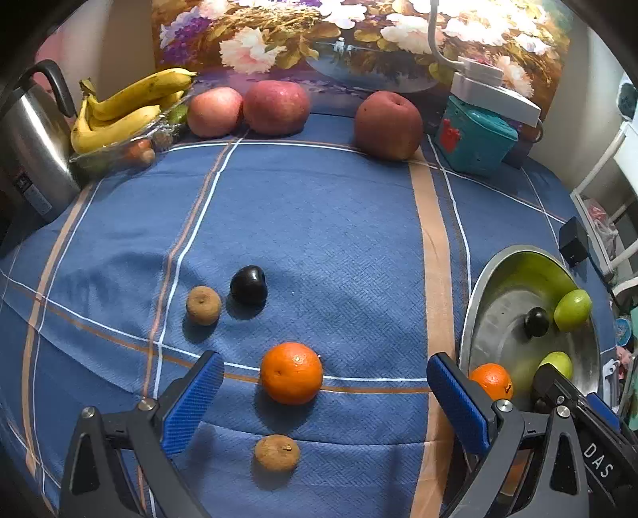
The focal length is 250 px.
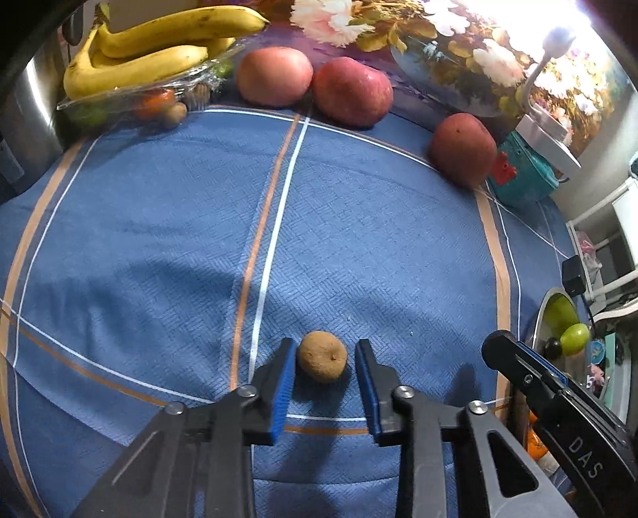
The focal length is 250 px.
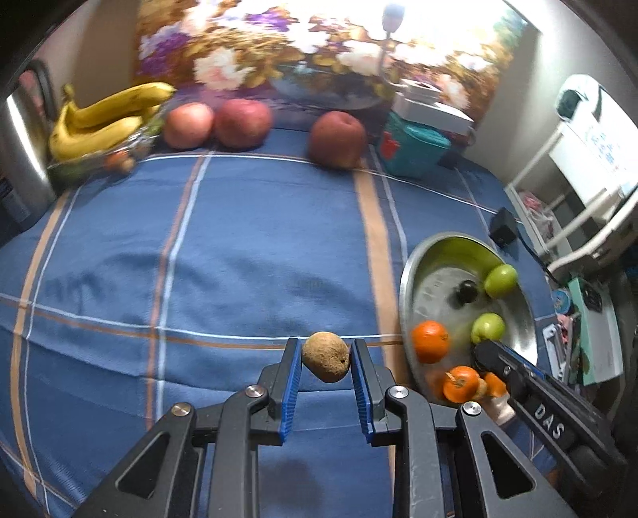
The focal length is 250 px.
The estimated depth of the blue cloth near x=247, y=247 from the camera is 22.2 cm.
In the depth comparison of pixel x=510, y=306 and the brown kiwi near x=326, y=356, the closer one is the brown kiwi near x=326, y=356.
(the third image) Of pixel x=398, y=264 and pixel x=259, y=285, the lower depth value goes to pixel x=259, y=285.
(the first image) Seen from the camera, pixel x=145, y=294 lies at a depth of 16.0 cm.
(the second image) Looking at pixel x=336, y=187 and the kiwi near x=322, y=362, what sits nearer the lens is the kiwi near x=322, y=362.
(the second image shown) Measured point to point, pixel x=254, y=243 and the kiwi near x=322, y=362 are 7.9 cm apart.
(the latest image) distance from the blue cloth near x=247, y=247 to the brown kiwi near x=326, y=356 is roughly 14.6 cm
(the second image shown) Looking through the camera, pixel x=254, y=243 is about 14.1 cm away.
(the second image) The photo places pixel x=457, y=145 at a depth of 18.2 cm.
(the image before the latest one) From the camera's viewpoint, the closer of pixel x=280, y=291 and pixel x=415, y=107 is pixel x=280, y=291.
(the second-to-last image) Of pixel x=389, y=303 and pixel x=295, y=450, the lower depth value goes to pixel x=295, y=450.
